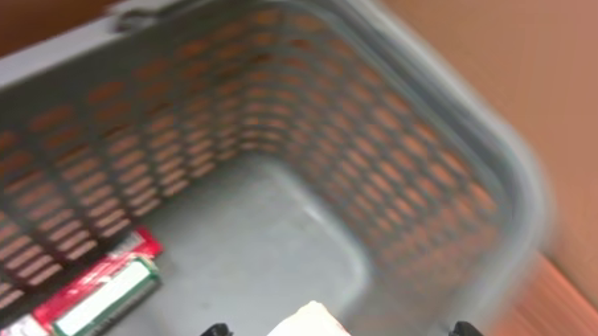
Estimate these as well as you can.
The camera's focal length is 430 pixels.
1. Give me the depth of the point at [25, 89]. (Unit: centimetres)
roughly 27.5 centimetres
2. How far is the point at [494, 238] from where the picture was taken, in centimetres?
roughly 32.5 centimetres
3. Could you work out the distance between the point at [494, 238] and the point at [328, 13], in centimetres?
roughly 22.4 centimetres
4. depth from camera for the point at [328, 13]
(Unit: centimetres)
roughly 35.4 centimetres
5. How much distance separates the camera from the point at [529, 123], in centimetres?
roughly 51.0 centimetres
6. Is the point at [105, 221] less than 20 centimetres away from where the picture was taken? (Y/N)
N
